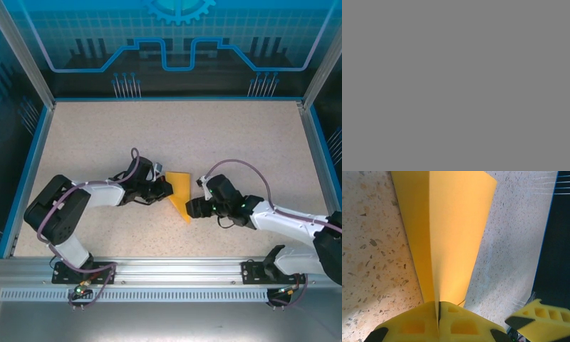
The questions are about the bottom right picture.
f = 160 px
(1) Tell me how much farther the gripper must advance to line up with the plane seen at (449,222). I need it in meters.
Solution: 0.065
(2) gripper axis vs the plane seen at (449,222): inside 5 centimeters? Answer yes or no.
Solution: Yes
